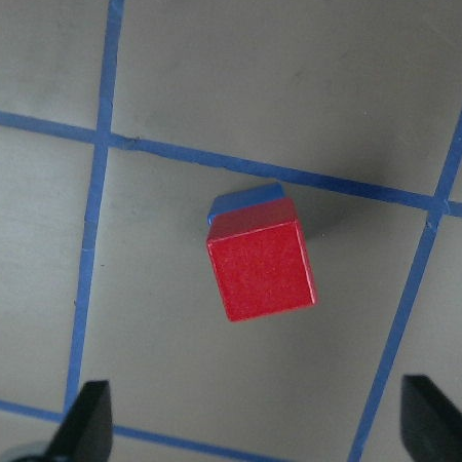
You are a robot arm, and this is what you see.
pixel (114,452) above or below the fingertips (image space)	below
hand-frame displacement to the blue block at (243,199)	0.4 cm right; 5.1 cm up; 15.2 cm forward
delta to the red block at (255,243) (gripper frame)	0.7 cm right; 3.4 cm up; 8.6 cm forward
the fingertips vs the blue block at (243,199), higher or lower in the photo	lower
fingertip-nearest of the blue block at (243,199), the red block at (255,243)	red block
